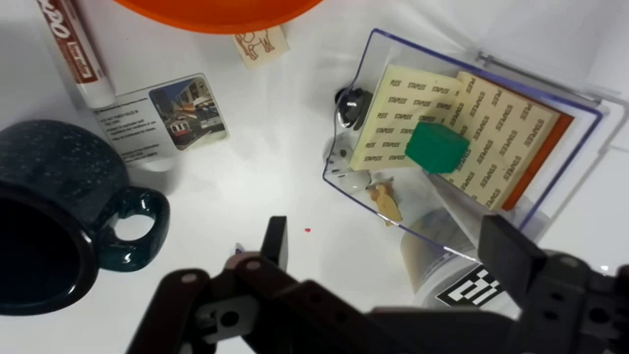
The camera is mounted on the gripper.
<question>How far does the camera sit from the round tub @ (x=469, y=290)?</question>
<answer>About 0.325 m</answer>
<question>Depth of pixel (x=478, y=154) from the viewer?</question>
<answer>About 0.267 m</answer>
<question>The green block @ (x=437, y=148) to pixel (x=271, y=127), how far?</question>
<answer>About 0.130 m</answer>
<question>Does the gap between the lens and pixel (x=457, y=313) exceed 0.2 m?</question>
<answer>No</answer>
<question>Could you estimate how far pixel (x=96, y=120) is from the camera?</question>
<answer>About 0.267 m</answer>
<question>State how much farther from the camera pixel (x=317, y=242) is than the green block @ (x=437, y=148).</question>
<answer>About 0.100 m</answer>
